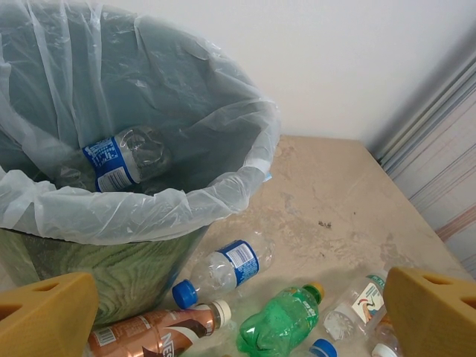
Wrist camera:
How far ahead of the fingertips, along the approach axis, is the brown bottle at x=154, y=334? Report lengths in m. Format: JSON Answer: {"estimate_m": 0.120}
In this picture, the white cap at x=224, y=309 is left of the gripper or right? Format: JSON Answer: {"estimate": "left"}
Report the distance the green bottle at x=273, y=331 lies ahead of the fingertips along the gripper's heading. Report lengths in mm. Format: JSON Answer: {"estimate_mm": 152}
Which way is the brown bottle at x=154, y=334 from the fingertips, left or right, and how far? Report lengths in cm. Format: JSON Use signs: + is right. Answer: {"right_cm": -8.3}
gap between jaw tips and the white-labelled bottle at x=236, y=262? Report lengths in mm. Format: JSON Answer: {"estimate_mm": 295}
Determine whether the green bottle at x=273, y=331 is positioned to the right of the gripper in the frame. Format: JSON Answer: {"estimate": true}
